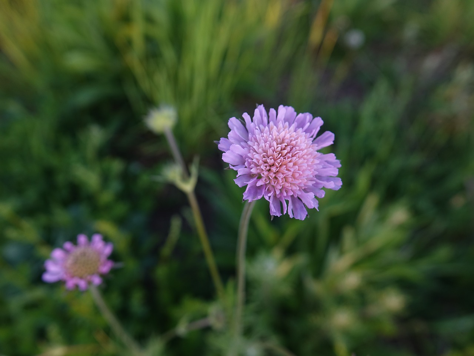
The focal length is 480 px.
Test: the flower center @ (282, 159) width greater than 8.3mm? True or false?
True
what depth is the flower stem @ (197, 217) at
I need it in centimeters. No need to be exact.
18cm
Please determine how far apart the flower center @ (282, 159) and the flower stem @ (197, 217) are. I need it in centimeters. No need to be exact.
6cm
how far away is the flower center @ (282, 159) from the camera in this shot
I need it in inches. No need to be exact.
5in
